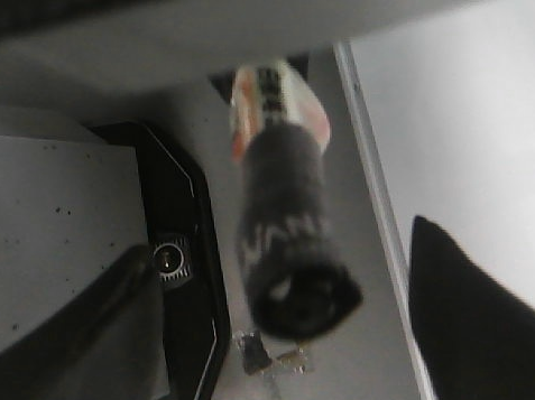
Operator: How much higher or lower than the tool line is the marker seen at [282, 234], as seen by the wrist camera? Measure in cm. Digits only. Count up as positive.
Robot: 0.7
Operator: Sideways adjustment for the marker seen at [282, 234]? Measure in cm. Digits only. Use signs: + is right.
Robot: -0.2
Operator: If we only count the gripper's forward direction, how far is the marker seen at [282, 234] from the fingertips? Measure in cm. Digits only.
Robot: 0.7
